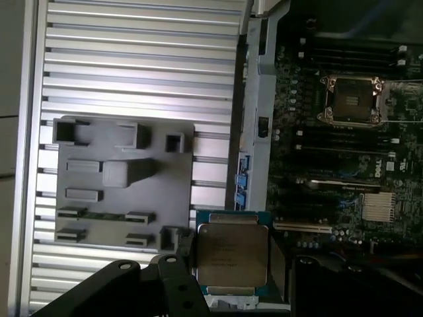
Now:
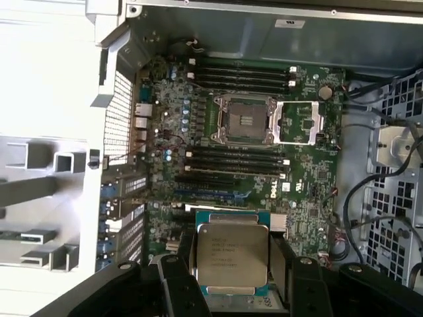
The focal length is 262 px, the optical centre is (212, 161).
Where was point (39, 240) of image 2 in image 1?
[144, 221]
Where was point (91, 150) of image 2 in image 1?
[260, 118]
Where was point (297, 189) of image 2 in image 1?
[401, 169]
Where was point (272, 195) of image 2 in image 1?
[377, 175]
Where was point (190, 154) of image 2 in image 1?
[301, 132]
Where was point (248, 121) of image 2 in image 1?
[354, 101]
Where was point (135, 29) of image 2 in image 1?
[290, 0]
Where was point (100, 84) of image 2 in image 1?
[259, 53]
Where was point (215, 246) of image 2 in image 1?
moved
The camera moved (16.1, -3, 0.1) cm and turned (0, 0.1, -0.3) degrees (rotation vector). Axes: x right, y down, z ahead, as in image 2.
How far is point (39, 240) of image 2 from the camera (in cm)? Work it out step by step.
Match in image 1: (144, 221)
Lens distortion: small
Without the rotation = (144, 221) rotated by (0, -0.1, 0.3) degrees = (143, 221)
Parallax in x = 143 − 39 = 104 px
Pixels from centre = 143 − 212 = -69 px
Depth = (focal length × move right − pixels from centre × move ahead) / parallax = (262 × 16.1 − (-69) × 0.1) / 104 = (4218.2 − (-6.9)) / 104 = 4225.1 / 104 = 40.6 cm
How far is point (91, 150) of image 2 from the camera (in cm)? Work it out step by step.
Match in image 1: (260, 118)
Lens distortion: small
Without the rotation = (260, 118) rotated by (0, -0.1, 0.3) degrees = (260, 118)
Parallax in x = 260 − 91 = 169 px
Pixels from centre = 260 − 212 = 48 px
Depth = (focal length × move right − pixels from centre × move ahead) / parallax = (262 × 16.1 − 48 × 0.1) / 169 = (4218.2 − 4.8) / 169 = 4213.4 / 169 = 24.9 cm
